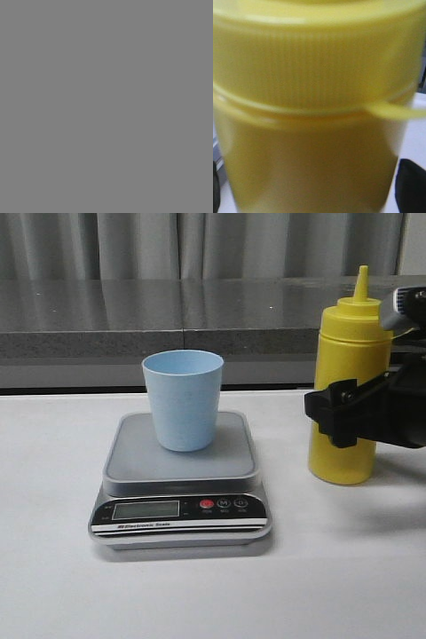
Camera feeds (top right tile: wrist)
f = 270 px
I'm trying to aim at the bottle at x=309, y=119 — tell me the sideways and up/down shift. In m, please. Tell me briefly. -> 0.002 m left and 0.043 m up, then it's aligned.
